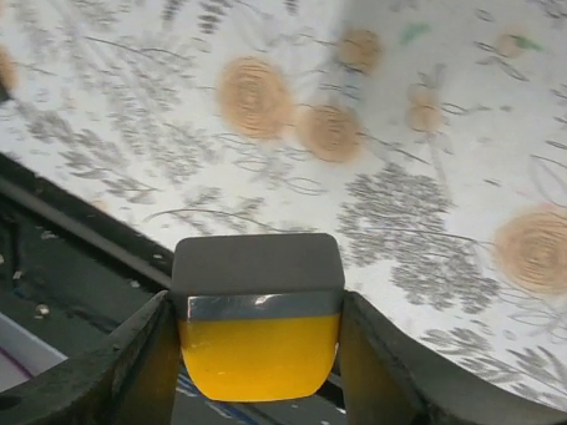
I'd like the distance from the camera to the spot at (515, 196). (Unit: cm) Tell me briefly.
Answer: Roughly 22.7 cm.
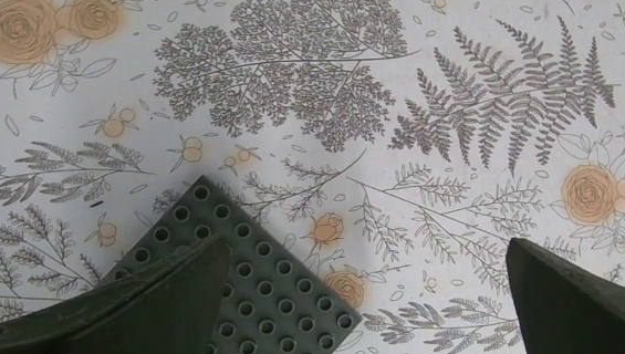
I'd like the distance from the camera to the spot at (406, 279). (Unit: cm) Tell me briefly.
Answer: Roughly 29.1 cm.
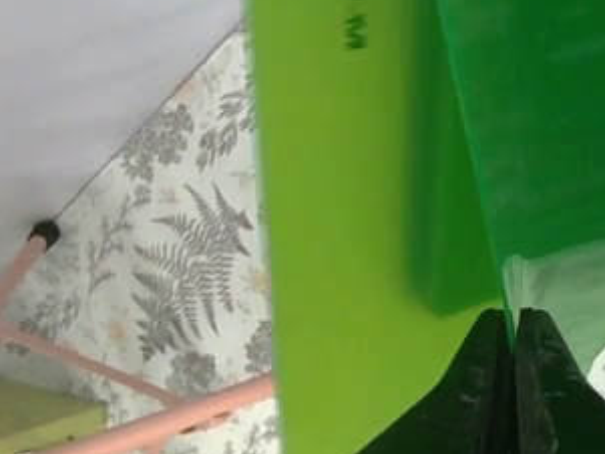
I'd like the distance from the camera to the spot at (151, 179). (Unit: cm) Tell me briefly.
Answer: Roughly 69.4 cm.
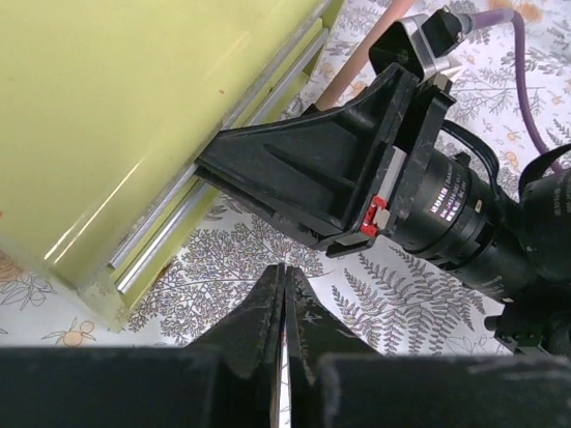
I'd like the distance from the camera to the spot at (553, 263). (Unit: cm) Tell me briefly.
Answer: Roughly 21.0 cm.
